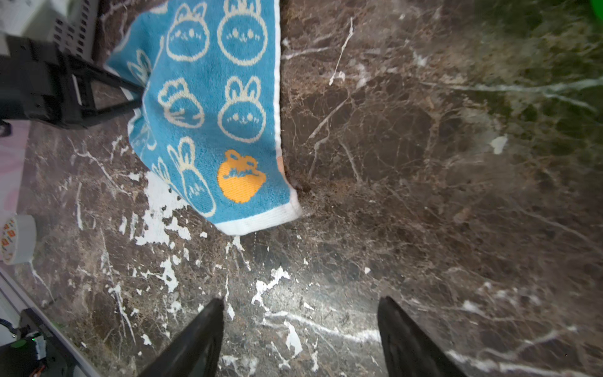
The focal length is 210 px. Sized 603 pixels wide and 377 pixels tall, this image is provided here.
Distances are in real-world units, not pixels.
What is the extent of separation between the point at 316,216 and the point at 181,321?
0.20 m

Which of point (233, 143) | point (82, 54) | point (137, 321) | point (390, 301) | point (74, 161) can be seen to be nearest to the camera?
point (390, 301)

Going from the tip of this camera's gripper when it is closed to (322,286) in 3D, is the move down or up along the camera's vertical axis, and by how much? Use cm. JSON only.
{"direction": "down", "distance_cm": 2.7}

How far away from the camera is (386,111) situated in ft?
0.54

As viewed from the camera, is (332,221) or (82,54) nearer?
(332,221)

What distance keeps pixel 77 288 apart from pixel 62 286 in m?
0.05

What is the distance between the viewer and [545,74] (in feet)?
0.42

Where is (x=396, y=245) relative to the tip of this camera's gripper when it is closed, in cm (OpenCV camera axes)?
(7.3, -1.1, 6.3)

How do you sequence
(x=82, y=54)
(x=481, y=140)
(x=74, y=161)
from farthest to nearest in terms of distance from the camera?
1. (x=74, y=161)
2. (x=82, y=54)
3. (x=481, y=140)

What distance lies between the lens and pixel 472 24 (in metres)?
0.15

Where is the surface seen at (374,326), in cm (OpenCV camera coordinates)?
(5.7, 9.8, 16.0)

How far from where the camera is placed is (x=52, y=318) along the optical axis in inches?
14.72

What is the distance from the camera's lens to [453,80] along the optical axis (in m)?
0.15

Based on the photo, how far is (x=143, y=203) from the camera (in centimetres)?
28.5

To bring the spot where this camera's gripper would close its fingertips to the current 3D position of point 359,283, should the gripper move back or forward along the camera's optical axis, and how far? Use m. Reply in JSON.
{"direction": "forward", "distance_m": 0.073}

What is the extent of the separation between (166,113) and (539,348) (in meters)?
0.32

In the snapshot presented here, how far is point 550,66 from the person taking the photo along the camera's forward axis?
0.13m

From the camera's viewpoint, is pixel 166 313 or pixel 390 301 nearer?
pixel 390 301

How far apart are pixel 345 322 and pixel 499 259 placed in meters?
0.11

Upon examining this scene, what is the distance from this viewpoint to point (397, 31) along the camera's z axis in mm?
166

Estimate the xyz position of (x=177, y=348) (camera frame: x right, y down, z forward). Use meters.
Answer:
(-0.038, 0.047, 0.066)

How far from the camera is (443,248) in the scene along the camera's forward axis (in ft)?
0.48

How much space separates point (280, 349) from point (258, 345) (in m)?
0.02

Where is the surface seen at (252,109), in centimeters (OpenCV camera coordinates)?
(-4.6, -7.3, 21.0)

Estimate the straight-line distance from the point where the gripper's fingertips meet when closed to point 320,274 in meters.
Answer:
0.09

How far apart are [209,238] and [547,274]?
0.27 metres

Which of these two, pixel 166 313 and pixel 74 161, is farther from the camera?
pixel 74 161
